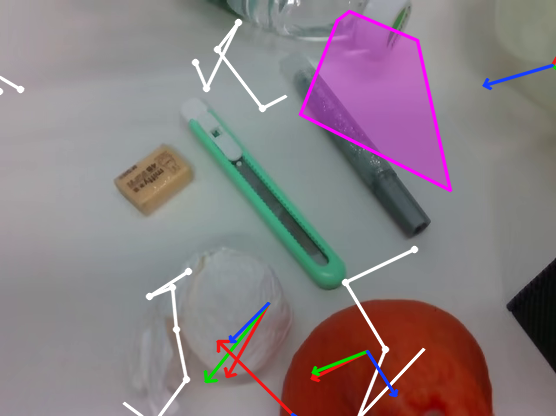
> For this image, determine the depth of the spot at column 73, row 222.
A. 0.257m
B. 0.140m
A. 0.257m
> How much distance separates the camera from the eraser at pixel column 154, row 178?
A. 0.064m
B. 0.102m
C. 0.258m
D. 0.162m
C. 0.258m
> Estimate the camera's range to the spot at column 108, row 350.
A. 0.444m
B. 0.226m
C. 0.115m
B. 0.226m
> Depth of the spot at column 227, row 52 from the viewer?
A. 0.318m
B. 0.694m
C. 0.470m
A. 0.318m
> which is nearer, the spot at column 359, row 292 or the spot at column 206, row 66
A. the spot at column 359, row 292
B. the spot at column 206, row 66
A. the spot at column 359, row 292
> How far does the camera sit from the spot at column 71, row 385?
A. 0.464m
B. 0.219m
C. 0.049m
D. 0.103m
B. 0.219m
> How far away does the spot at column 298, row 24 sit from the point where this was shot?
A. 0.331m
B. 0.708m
A. 0.331m
